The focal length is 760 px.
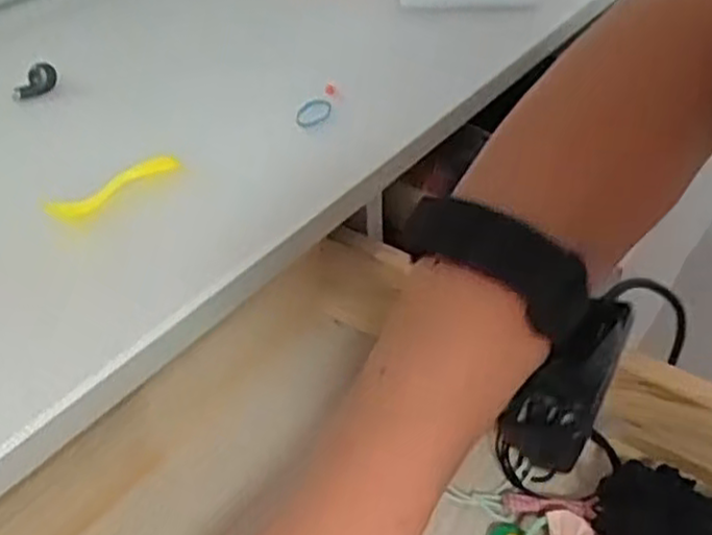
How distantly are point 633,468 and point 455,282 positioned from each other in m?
0.164

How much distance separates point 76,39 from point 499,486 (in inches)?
21.31

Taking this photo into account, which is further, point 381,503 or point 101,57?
point 101,57

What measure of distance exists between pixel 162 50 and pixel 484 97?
13.99 inches

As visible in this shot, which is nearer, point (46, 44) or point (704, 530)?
point (704, 530)

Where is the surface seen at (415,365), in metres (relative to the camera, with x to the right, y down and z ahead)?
(0.019, 0.031, 0.238)

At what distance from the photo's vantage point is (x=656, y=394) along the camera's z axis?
0.345 m

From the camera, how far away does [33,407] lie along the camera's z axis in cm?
56.8

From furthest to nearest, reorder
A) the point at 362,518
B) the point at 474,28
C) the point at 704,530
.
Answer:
the point at 474,28 → the point at 704,530 → the point at 362,518

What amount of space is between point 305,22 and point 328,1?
3.1cm

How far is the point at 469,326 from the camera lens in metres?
0.240

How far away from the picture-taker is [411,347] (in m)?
0.240

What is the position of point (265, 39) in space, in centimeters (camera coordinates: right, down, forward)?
(-7.9, -19.9, 67.2)

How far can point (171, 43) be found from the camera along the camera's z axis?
69.1 centimetres

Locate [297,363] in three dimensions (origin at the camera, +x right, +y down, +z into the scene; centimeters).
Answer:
(-3.3, 5.5, 43.6)

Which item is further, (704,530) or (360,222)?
(360,222)

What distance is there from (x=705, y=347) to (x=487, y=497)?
42.4cm

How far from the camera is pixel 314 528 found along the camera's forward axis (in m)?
0.225

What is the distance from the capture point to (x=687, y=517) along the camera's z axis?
1.084ft

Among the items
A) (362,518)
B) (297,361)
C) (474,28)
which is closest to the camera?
(362,518)

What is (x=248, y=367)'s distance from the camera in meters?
0.418

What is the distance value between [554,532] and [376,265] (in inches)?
6.58

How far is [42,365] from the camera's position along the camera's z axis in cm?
58.2
